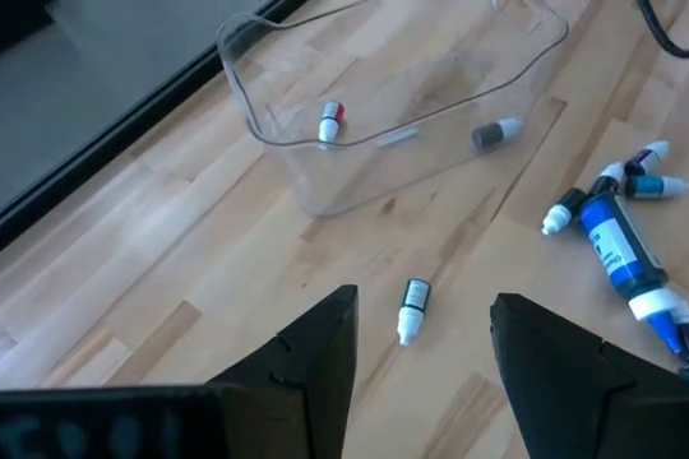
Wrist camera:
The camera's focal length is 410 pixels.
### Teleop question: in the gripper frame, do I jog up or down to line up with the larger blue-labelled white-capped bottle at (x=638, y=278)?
down

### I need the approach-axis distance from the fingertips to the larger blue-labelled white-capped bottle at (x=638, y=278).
6 inches

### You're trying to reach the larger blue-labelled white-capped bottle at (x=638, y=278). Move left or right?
right

